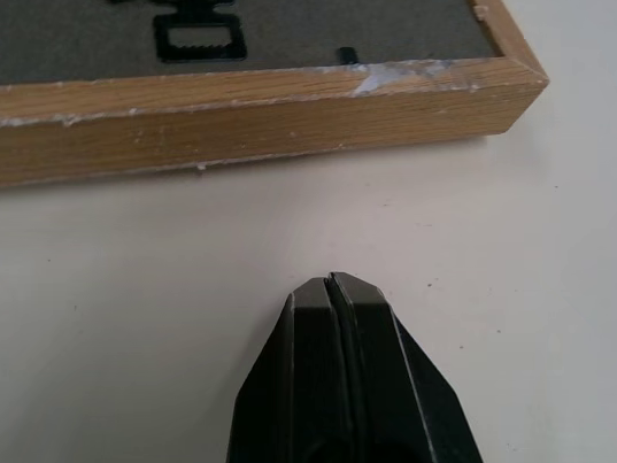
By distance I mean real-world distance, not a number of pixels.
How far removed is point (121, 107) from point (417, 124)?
0.07 metres

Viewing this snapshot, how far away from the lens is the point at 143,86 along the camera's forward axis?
95 millimetres

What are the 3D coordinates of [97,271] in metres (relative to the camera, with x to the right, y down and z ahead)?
(-0.047, 0.009, 0.098)

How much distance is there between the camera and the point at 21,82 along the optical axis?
8.6 cm

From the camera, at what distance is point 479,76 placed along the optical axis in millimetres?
122

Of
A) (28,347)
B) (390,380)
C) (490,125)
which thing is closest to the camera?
(390,380)

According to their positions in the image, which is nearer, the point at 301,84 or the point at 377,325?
the point at 377,325

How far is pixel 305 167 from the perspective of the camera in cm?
12.3

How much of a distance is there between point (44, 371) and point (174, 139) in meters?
0.06

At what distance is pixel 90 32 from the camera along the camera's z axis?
100mm

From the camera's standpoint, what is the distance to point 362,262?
0.11 m

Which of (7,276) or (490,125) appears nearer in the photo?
(7,276)

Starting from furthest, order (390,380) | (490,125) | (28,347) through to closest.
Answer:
(490,125) → (28,347) → (390,380)

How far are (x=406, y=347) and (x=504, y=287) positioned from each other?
0.204 feet

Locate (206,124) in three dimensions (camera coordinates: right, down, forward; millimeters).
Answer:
(-22, -23, 98)

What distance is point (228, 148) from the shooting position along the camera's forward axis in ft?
0.35

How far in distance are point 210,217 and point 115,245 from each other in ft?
0.07

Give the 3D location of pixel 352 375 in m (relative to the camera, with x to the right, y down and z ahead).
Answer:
(0.006, 0.021, 0.064)

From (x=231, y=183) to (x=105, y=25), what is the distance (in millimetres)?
46

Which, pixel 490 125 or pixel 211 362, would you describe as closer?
pixel 211 362

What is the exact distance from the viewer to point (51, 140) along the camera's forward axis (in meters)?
0.09

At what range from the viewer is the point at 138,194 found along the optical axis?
0.11m
